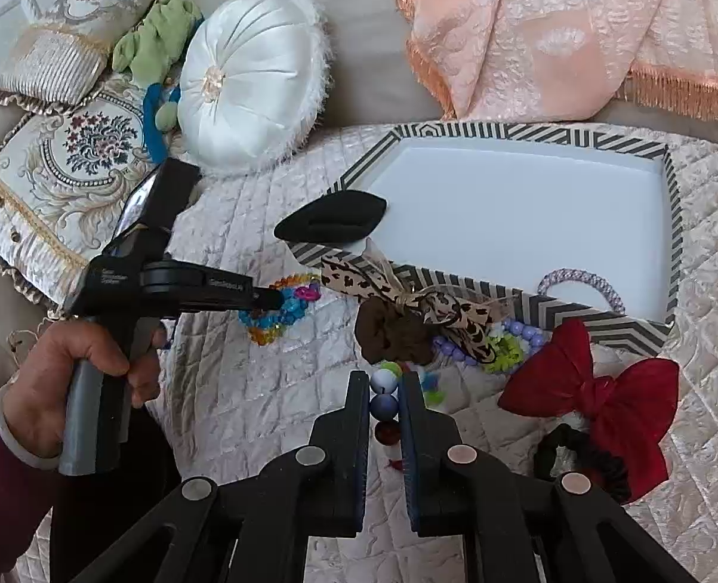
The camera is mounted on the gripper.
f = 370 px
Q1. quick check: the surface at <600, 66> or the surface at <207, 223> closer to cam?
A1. surface at <600, 66>

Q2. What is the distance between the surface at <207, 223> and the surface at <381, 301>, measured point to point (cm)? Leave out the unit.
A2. 41.1

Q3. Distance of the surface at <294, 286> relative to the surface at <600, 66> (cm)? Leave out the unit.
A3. 42.7

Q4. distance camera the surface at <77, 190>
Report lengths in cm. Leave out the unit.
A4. 57.1

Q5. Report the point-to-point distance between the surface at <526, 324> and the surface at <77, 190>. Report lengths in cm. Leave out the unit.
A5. 80.4

